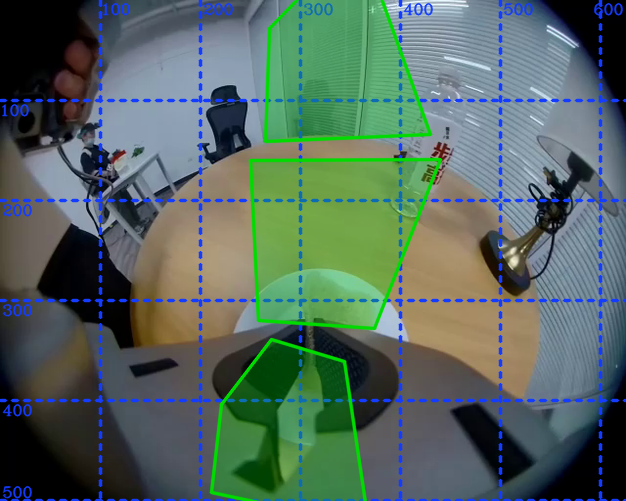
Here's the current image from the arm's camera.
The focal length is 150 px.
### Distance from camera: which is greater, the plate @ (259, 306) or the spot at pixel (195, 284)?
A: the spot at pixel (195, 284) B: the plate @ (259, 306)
A: the spot at pixel (195, 284)

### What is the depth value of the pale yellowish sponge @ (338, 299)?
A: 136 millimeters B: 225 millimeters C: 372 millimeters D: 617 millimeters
A: 136 millimeters

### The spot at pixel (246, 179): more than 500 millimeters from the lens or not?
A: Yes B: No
B: No

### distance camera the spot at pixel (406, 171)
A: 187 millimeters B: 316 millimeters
A: 187 millimeters

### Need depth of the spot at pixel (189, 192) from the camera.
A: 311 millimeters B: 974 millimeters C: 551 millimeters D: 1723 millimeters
A: 311 millimeters

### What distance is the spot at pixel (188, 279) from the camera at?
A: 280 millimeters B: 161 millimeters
B: 161 millimeters

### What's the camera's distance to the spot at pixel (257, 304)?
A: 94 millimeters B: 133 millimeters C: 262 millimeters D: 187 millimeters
B: 133 millimeters

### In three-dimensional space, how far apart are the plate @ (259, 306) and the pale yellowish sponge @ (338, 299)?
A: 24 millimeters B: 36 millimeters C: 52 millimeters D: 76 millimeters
D: 76 millimeters

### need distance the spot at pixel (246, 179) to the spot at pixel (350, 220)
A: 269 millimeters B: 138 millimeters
A: 269 millimeters

